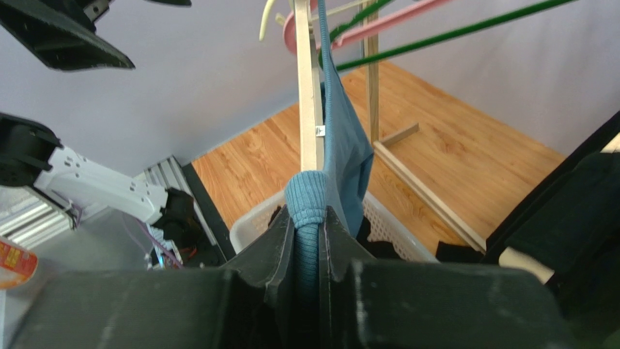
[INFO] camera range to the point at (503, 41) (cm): 67.3
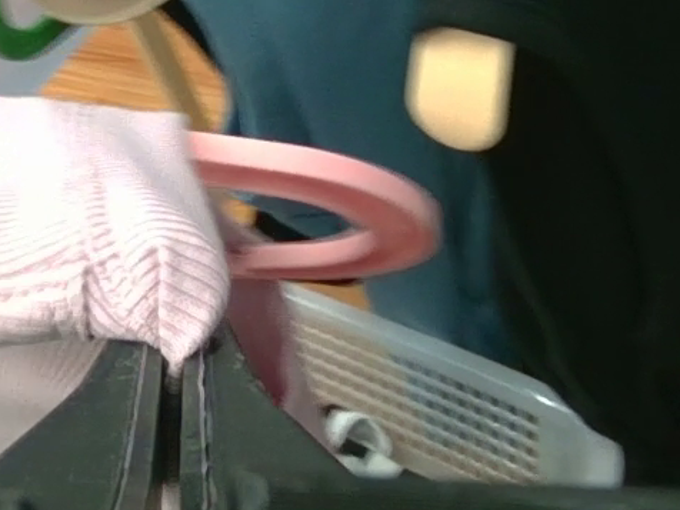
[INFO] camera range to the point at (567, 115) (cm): 28.9
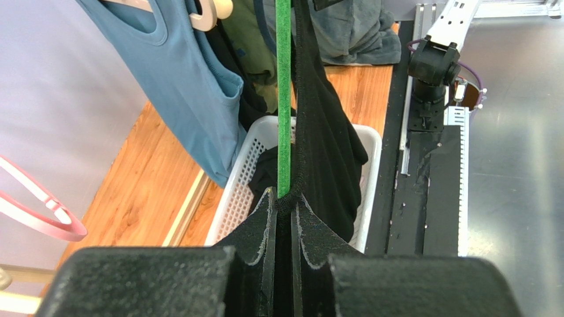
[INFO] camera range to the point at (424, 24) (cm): 75.0
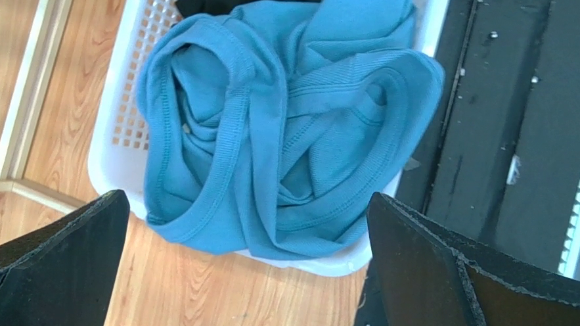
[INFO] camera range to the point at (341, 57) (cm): 31.1
